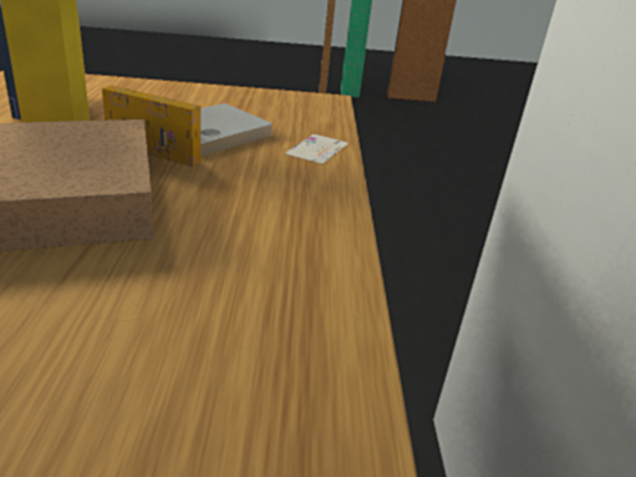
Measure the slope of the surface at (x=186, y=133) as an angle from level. roughly 90°
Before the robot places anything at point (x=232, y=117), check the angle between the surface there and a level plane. roughly 0°
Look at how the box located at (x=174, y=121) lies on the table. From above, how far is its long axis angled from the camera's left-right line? roughly 23°
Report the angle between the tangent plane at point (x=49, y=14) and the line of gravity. roughly 0°
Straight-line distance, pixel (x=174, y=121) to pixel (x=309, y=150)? roughly 183 mm
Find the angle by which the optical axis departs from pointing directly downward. roughly 58°
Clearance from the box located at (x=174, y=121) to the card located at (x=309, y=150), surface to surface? roughly 112 mm
